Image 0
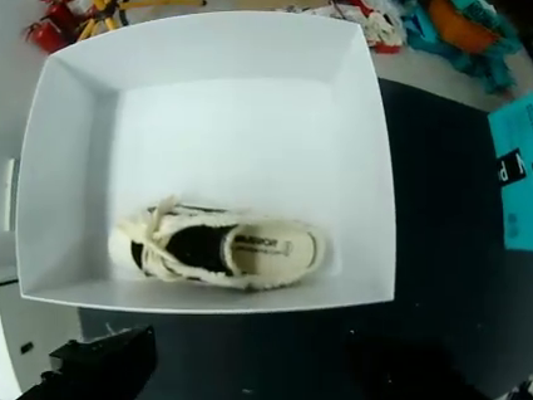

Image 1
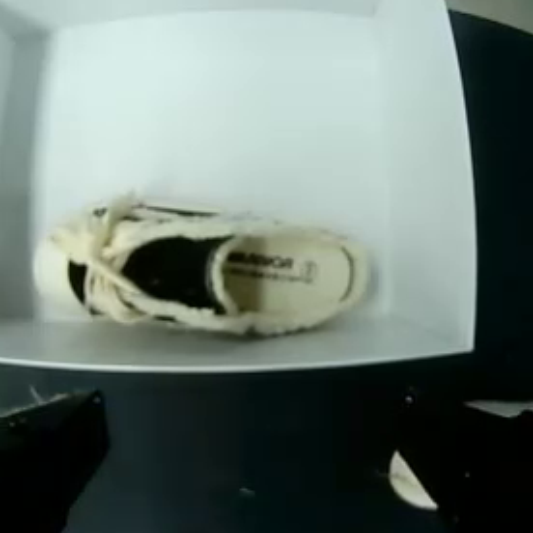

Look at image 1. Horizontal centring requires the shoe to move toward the right.
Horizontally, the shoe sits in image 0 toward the left.
